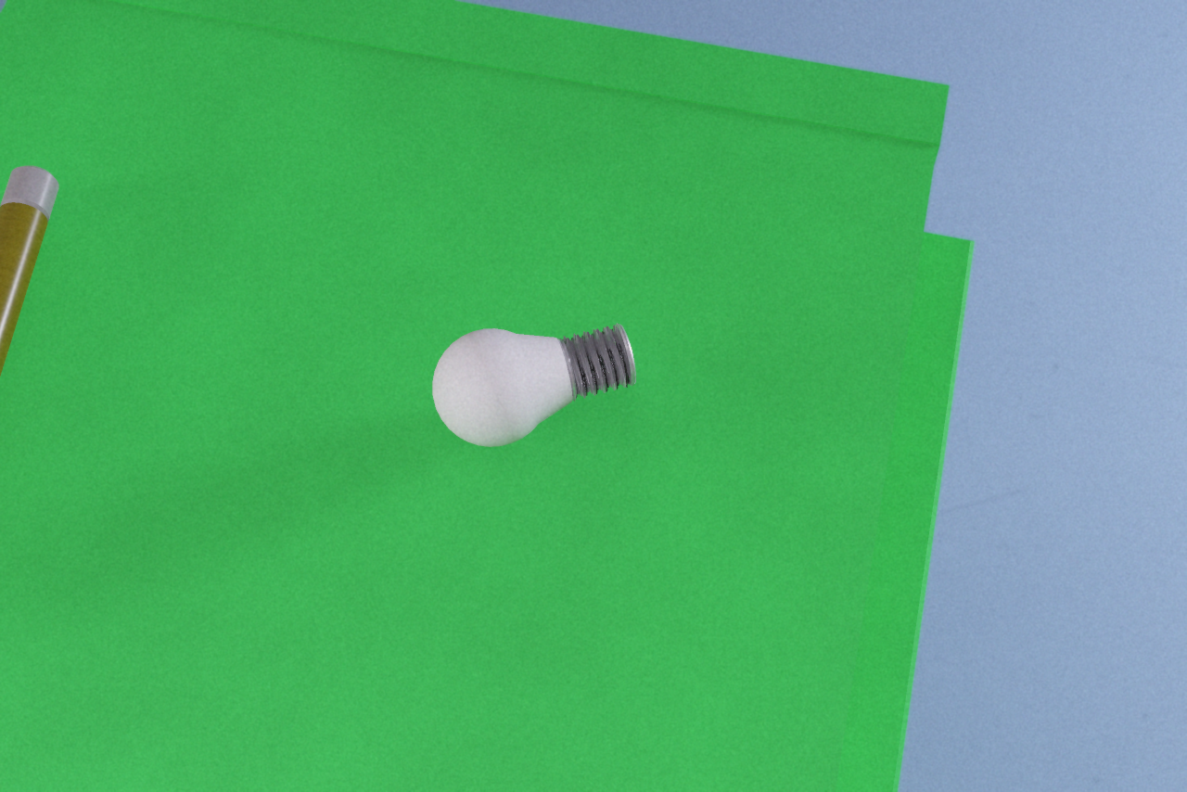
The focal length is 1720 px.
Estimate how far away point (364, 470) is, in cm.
31.1
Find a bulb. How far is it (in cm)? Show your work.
Location: (524, 379)
Edges: (432, 390), (635, 381)
Span in the image = √((635 − 432)² + (390 − 381)²) = 203 px
Physical span ≈ 3.7 cm
Distance from the camera = focal length × physical span / span in the image = 1720 × 3.7 / 203 = 31.3 cm
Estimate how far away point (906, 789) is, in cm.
70.7
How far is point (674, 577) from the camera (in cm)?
30.0
